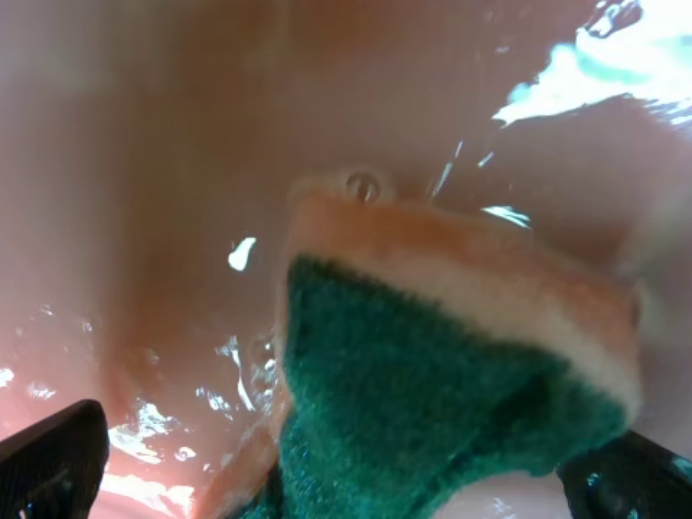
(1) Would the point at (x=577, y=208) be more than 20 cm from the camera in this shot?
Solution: no
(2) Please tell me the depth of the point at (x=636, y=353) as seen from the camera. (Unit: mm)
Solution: 76 mm.
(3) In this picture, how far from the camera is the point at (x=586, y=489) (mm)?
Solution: 86 mm, roughly.
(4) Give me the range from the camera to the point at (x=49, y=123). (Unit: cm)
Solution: It's about 6.8 cm away.
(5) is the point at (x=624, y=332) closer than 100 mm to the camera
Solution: yes
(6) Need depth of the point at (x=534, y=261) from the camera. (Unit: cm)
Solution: It's 7.0 cm away.
